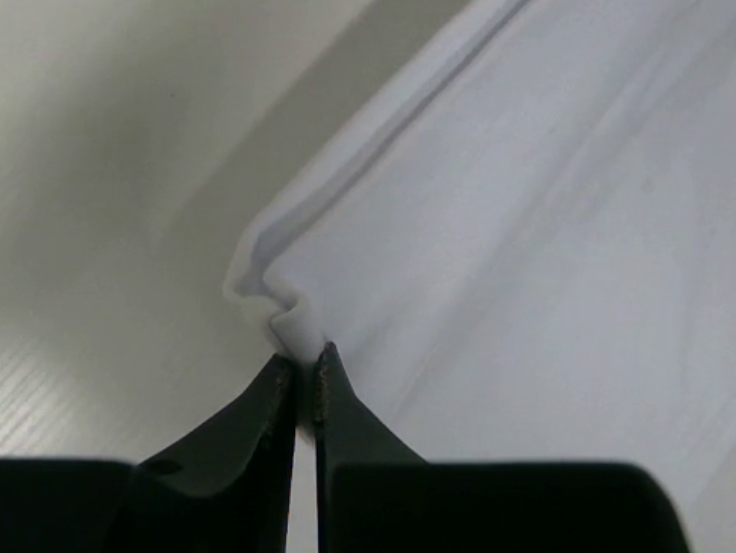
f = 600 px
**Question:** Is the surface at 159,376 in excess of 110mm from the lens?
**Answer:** Yes.

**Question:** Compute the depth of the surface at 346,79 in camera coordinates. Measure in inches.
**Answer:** 9.9in.

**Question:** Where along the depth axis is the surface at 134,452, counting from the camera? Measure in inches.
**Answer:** 9.1in.

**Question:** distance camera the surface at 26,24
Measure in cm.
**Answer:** 20.3cm.

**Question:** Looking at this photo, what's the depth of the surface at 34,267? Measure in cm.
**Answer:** 21.1cm.

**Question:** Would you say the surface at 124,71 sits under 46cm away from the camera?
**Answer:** Yes.

